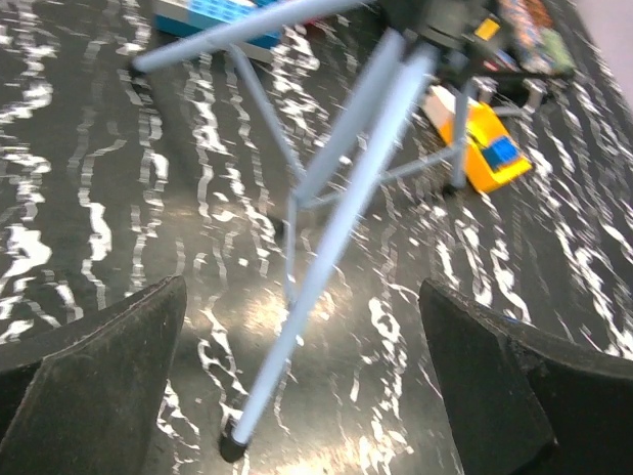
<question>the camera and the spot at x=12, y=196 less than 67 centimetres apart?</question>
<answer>yes</answer>
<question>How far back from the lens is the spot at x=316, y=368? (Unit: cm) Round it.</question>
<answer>approx. 36 centimetres</answer>
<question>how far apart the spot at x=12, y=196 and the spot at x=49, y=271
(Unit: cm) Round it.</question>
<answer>approx. 7 centimetres</answer>
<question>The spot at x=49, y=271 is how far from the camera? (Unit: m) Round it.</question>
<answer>approx. 0.31 metres</answer>
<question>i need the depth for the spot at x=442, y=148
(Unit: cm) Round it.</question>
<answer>approx. 50 centimetres</answer>
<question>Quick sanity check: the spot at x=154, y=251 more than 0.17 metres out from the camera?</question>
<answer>yes</answer>
